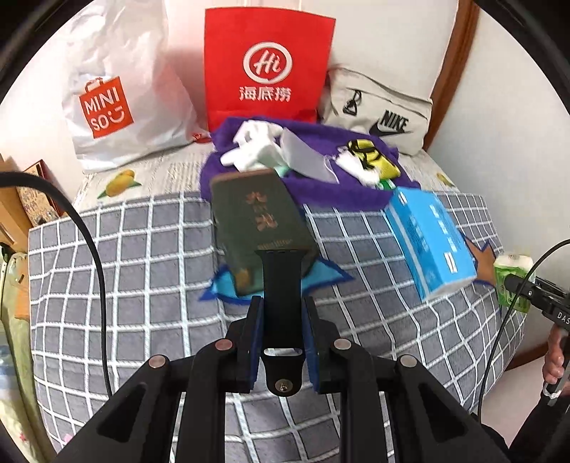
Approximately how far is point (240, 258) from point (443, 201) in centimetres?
43.4

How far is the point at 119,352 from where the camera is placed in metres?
0.158

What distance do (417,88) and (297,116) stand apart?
502 mm

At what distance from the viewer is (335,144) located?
412mm

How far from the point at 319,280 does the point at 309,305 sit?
132 mm

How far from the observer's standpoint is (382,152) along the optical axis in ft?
1.304

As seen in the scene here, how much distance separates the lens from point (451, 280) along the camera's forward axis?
0.653 ft

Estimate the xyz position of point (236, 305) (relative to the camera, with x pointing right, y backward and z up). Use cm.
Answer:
(-4.5, -21.1, -5.8)

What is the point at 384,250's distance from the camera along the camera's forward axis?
0.280 metres

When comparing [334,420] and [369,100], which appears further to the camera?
[369,100]

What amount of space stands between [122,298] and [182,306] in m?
0.077

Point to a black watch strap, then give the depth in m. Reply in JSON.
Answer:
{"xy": [281, 289], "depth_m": 0.125}

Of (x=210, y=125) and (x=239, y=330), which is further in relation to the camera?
(x=210, y=125)

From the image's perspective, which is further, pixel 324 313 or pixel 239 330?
pixel 324 313

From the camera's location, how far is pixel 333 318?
0.214 metres

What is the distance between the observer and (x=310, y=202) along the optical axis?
0.970 feet

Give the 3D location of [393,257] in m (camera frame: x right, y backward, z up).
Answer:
(0.154, -0.275, -0.014)

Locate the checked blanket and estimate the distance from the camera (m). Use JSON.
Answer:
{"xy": [142, 256], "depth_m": 0.220}

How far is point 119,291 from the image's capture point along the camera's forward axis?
19.4 cm
